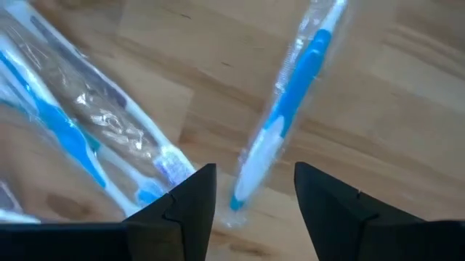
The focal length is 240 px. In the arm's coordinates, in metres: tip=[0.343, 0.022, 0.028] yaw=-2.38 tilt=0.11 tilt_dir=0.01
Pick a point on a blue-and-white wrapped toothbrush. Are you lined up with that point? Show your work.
Blue-and-white wrapped toothbrush: pixel (290, 109)
Where the gripper would land: (259, 147)
Offset right in the picture ≈ 0.016 m
Offset up in the picture ≈ 0.023 m
Picture right, in the arm's axes = (cos(yaw), sin(yaw)) = (cos(-2.38), sin(-2.38)) = (-0.724, -0.690)
Picture up, in the arm's axes = (-sin(yaw), cos(yaw)) = (0.690, -0.724)
Move = offset right × picture right + offset up × picture up = 0.016 × (-0.724, -0.690) + 0.023 × (0.690, -0.724) = (0.004, -0.028) m
Goal = tip + move = (0.343, 0.022) + (0.004, -0.028) = (0.347, -0.006) m
Length of the move = √(0.004² + (-0.028)²) = 0.028 m
Lined up (within 0.02 m)? 0.028 ≥ 0.02, so no
